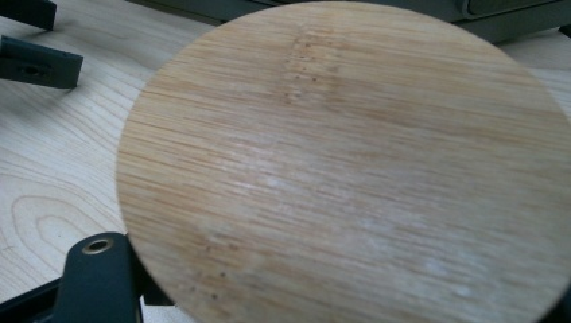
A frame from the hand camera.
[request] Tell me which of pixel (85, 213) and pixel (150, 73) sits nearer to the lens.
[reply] Pixel (85, 213).
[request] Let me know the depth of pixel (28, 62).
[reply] 16.8 cm.
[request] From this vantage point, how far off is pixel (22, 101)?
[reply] 19.5 cm.
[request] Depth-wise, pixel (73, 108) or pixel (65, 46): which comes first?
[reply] Pixel (73, 108).
